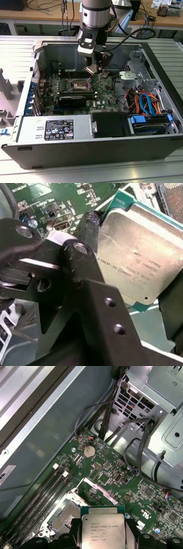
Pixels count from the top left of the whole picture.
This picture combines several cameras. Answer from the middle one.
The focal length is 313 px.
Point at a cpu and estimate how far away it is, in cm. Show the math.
Position in the image: (154, 251)
Opposite edges: (100, 213), (174, 278)
Apparent size = √((174 - 100)² + (278 - 213)²) = 98 px
Real size ≈ 4.7 cm
Depth = focal length · real size / apparent size = 313 · 4.7 / 98 = 15.0 cm
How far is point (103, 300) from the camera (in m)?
0.091
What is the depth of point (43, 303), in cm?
11.8
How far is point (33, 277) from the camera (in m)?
0.113
